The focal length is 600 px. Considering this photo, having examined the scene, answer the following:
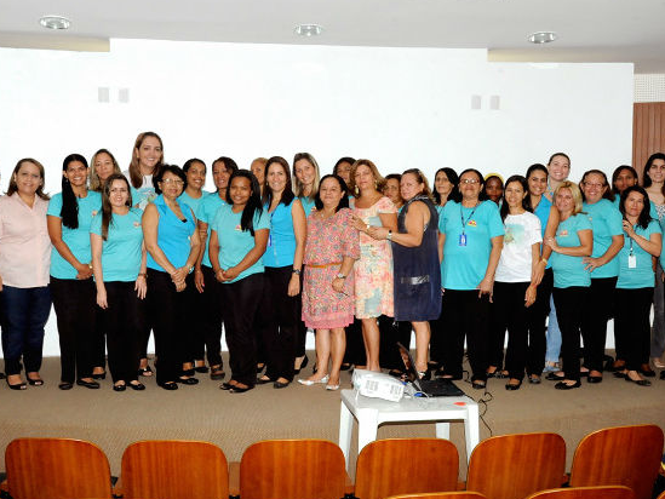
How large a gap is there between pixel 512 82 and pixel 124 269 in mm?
4417

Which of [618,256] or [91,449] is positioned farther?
[618,256]

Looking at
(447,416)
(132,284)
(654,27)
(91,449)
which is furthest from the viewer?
(654,27)

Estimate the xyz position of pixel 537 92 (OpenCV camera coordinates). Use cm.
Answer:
(215, -165, 639)

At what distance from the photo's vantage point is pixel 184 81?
590cm

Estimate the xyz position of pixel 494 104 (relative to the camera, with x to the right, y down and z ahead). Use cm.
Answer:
(169, -151, 633)

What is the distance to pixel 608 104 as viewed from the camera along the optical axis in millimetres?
6493

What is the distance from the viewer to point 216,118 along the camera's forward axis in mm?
5968

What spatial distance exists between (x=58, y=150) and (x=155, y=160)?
5.91ft

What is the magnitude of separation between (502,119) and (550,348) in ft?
8.53

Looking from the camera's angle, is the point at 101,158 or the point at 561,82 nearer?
the point at 101,158

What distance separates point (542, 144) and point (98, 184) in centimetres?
449

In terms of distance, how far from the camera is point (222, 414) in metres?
3.80

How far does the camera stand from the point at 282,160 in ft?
14.1

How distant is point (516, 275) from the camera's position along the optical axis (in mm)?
4437

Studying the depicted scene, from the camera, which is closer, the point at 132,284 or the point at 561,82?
the point at 132,284

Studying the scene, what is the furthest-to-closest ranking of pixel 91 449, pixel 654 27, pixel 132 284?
pixel 654 27, pixel 132 284, pixel 91 449

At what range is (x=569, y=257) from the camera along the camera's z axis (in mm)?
4454

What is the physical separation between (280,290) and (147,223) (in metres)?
1.07

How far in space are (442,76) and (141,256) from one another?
3697 millimetres

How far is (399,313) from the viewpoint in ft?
14.3

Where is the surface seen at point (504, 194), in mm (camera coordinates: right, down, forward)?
(1276, -409, 4506)

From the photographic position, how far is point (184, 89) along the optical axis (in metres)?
5.91
